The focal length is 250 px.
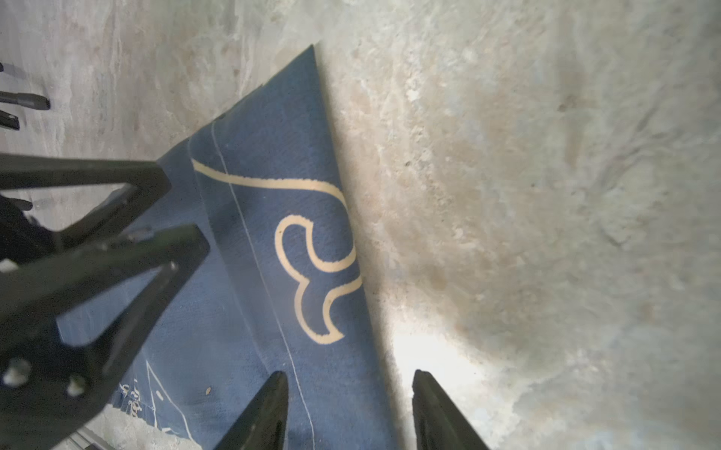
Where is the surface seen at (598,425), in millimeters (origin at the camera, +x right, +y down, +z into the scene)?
(91, 66, 93)

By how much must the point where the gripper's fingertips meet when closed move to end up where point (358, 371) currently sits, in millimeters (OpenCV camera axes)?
(3, 17, 40)

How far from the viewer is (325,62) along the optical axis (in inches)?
5.08

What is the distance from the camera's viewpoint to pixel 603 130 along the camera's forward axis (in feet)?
0.27

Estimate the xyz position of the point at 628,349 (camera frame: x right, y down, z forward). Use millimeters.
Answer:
(95, 37, 86)

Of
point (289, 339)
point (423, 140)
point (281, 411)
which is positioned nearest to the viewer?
point (281, 411)

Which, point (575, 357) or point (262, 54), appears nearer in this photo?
point (575, 357)

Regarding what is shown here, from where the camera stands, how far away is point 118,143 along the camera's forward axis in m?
0.26

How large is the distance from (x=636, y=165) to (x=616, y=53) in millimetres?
33

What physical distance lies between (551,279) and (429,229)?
1.90 inches

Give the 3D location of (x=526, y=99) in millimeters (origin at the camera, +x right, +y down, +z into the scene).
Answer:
(63, -46, 91)

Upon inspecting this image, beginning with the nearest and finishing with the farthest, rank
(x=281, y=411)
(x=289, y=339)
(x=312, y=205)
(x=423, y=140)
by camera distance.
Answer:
(x=281, y=411)
(x=423, y=140)
(x=312, y=205)
(x=289, y=339)

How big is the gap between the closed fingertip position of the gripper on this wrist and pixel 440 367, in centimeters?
4.9

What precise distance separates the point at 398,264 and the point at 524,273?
0.05 metres

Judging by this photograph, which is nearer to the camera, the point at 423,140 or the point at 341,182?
the point at 423,140

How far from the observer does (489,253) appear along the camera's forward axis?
0.340 ft

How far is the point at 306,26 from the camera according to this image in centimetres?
13.2

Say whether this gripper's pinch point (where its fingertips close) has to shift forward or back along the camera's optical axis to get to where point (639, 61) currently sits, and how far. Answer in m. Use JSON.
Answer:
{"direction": "back", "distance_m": 0.019}

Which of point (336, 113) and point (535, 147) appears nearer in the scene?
point (535, 147)

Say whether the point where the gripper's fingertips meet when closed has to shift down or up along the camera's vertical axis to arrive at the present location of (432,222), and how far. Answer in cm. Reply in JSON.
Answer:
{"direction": "up", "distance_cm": 5.6}

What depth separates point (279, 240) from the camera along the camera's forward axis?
14.5cm

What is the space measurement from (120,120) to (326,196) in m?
0.27

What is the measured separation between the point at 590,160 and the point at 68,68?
1.648 feet

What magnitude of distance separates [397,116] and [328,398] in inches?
5.75

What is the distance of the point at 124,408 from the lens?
301 mm

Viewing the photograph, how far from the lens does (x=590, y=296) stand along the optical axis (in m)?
0.09

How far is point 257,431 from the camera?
0.214 feet
